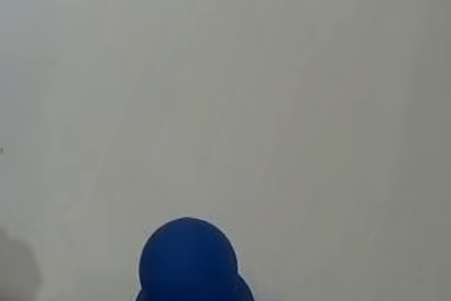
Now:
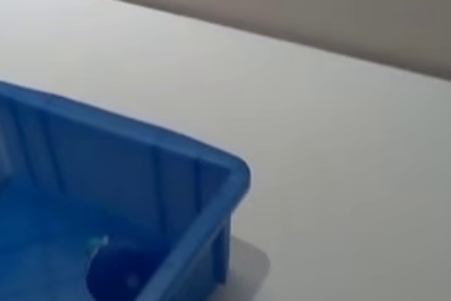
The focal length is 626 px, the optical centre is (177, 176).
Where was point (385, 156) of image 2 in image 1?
out of view
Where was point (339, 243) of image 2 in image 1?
out of view
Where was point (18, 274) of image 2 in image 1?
out of view
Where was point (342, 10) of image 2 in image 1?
out of view
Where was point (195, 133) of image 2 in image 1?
out of view
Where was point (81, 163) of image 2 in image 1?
out of view
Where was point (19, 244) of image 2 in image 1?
out of view
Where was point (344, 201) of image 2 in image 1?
out of view
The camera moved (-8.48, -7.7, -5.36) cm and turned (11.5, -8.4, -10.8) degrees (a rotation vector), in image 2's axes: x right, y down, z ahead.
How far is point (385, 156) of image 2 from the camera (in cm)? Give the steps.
In image 1: out of view, so can't triangulate
Depth by eye ~ 40.6 cm
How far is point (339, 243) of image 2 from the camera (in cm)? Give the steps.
In image 1: out of view, so can't triangulate
Depth by eye ~ 35.5 cm
